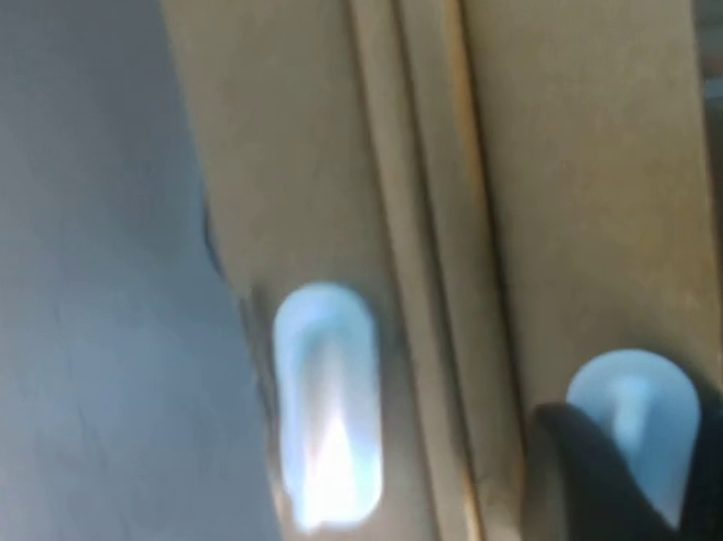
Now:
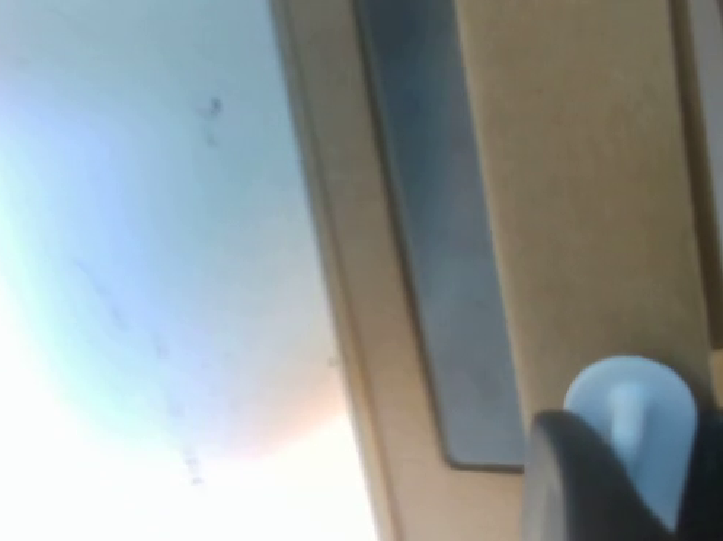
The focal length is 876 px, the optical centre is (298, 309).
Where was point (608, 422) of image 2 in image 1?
moved
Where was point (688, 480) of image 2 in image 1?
on the gripper
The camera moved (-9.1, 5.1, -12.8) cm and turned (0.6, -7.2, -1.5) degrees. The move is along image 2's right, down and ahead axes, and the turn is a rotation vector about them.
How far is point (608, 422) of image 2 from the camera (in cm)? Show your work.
Same point in image 1: it moved, so can't triangulate
Depth by eye ≈ 11.2 cm
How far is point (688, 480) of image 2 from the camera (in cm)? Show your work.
Same point in image 1: it moves with the camera, so can't triangulate
Depth by eye ≈ 10.9 cm
